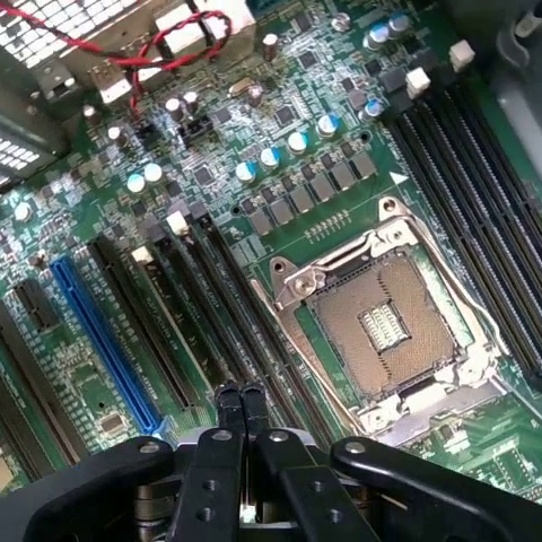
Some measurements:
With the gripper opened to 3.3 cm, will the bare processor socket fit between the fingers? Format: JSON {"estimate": false}
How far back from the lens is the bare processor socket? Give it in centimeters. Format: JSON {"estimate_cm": 20.3}
